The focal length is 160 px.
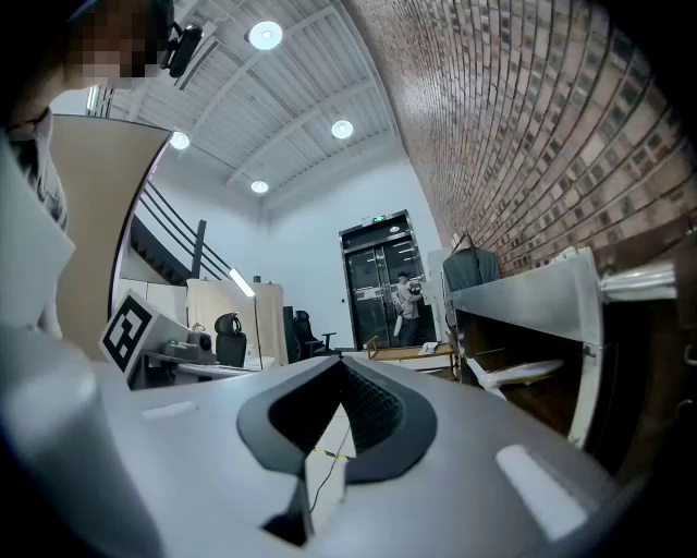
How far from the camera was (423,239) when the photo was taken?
3.617 metres

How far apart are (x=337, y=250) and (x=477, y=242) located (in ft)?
11.634

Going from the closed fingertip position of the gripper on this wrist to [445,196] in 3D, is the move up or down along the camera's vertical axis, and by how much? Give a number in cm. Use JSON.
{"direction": "up", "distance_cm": 114.9}

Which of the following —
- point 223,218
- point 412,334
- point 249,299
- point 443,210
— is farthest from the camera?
point 223,218

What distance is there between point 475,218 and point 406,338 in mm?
3031

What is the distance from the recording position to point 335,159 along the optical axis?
187.92 inches

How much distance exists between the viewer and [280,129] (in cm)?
350.7

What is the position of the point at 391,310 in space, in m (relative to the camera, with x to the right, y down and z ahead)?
(1.122, 0.867, 3.899)

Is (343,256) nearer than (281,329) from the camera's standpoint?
No

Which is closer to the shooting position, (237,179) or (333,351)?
(333,351)

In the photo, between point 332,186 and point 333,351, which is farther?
point 332,186

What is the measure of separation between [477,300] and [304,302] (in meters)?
4.740

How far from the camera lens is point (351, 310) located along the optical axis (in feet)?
13.713

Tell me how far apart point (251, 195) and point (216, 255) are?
11.872 feet

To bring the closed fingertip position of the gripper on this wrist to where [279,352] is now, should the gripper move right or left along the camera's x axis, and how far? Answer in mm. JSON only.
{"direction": "left", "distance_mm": 1367}

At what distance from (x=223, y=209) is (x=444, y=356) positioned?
22.807 feet

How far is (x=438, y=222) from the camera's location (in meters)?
3.047

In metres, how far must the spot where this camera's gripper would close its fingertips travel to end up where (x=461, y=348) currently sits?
0.831

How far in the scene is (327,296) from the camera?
449.3 cm

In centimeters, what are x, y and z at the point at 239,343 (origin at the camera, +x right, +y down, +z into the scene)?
(-67.3, 43.7, 88.8)

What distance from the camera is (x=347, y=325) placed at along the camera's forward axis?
4.162 m

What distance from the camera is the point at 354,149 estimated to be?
4.514 meters

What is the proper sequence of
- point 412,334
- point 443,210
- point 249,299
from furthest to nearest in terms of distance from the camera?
1. point 412,334
2. point 249,299
3. point 443,210

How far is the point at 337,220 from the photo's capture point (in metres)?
4.633

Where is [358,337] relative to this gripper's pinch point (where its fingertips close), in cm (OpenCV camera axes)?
(34.7, 157.4, 399.8)

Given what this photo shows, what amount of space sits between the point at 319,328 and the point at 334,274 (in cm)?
160.1

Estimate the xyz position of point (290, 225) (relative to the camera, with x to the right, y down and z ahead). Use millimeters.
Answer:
(-1914, -1716, 5387)
